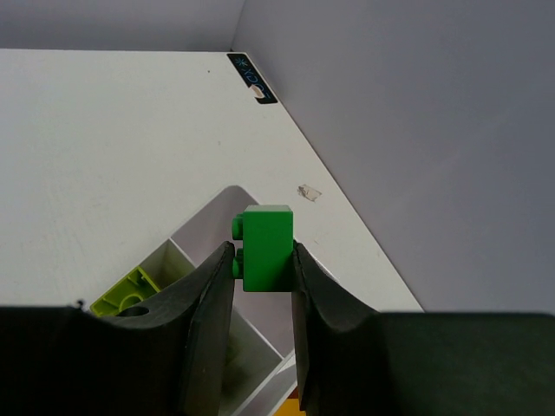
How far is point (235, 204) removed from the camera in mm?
214

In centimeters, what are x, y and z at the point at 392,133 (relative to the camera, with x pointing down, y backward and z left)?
(-8.5, -36.5, -12.4)

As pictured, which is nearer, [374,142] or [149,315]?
[149,315]

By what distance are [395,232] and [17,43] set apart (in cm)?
50.3

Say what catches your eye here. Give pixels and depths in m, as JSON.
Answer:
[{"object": "white tray", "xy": [202, 227], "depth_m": 0.218}, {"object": "green brick", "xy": [267, 243], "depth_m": 0.128}, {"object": "lime brick", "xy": [130, 297], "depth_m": 0.182}]

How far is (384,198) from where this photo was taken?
394 mm

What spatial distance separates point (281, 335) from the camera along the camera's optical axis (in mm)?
268

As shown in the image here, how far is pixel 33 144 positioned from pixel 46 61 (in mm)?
124

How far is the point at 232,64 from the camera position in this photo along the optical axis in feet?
1.654

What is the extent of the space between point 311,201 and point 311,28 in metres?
0.215

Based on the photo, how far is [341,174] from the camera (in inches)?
17.27

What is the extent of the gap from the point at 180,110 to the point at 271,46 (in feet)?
0.571

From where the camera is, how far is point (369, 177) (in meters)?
0.404

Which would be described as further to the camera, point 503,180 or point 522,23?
point 503,180

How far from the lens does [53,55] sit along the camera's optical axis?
0.383 meters

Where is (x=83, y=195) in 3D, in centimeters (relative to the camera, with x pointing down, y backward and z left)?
(-1.6, -30.7, 17.7)

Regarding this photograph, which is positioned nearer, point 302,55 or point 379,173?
point 379,173

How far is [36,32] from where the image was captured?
0.405 metres
